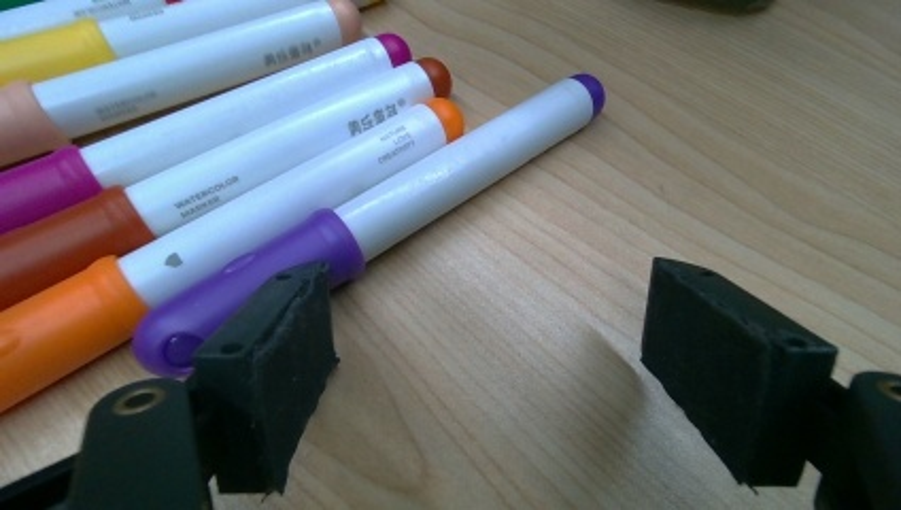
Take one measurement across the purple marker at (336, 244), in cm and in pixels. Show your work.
True size ≈ 13.6 cm
Opposite edges: (139, 357), (605, 91)
Size in pixels = √((605 - 139)² + (357 - 91)²) = 537 px
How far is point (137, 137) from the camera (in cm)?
11.2
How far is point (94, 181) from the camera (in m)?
0.106
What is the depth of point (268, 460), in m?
0.061
